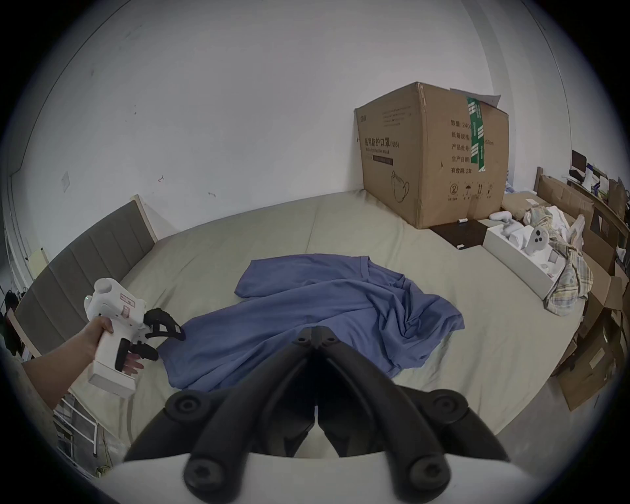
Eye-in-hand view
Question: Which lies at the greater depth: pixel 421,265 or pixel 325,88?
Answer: pixel 325,88

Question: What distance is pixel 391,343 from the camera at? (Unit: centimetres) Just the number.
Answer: 27.1

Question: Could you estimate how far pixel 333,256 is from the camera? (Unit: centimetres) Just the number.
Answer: 52.6

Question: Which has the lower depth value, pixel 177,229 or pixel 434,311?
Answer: pixel 434,311

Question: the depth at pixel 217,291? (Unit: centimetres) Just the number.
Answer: 47.1

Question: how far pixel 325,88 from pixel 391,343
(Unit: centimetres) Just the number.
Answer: 117.9

